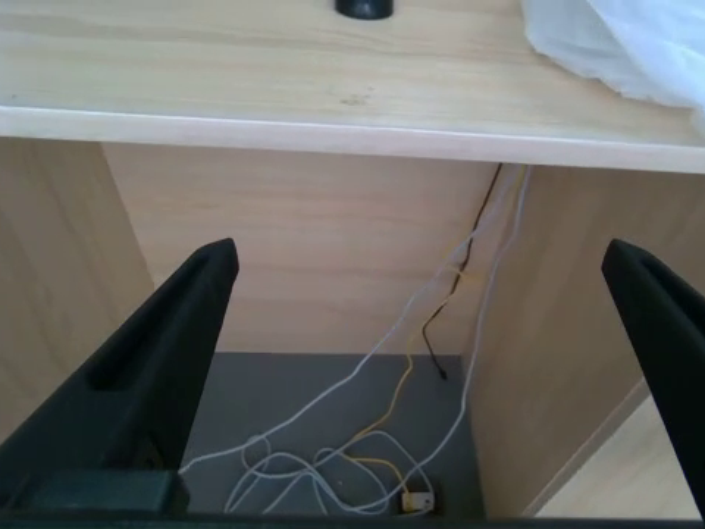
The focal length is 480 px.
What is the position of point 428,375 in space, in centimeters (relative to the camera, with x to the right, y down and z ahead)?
(19.5, 28.6, 122.7)

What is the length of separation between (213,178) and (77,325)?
0.333 m

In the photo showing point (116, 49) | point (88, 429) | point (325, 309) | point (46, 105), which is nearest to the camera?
point (88, 429)

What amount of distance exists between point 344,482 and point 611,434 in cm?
66.1

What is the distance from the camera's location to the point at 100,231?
0.872 meters

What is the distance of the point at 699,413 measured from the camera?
3.46 inches

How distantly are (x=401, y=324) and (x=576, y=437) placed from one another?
1.897ft

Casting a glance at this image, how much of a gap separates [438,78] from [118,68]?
0.207 m

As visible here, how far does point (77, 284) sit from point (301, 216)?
0.394 meters

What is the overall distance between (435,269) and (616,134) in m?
0.767

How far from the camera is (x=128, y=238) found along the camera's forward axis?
3.177ft

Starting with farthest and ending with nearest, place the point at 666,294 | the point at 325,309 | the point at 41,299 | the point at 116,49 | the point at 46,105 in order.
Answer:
the point at 325,309 → the point at 41,299 → the point at 116,49 → the point at 46,105 → the point at 666,294

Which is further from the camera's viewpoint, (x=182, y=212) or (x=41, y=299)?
(x=182, y=212)

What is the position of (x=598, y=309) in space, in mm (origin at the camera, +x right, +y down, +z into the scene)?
(318, 58, 603)

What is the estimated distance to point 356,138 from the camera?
0.916 feet

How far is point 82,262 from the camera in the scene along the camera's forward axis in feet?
2.695

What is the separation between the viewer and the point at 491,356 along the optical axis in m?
1.021

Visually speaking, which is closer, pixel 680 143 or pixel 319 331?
pixel 680 143

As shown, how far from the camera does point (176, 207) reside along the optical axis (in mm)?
949

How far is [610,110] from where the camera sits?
0.311 meters

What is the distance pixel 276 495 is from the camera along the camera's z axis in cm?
105.6

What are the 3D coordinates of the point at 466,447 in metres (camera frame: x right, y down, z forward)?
(0.270, 0.435, 1.122)

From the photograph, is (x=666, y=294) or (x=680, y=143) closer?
(x=666, y=294)
